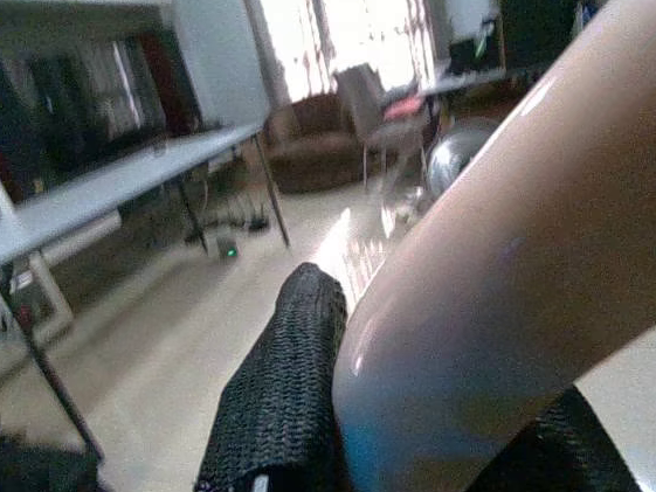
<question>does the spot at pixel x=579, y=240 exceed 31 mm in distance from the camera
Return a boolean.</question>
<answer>true</answer>
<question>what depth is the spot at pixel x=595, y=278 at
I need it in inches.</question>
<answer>2.4 in.</answer>
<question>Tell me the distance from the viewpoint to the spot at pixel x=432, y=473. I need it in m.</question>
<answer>Estimated at 0.059 m.</answer>
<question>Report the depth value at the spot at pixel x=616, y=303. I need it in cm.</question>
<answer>It's about 6.4 cm away.</answer>
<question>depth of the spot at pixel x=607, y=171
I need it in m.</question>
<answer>About 0.058 m from the camera.</answer>
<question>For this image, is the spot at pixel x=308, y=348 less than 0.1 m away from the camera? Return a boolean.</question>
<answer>true</answer>
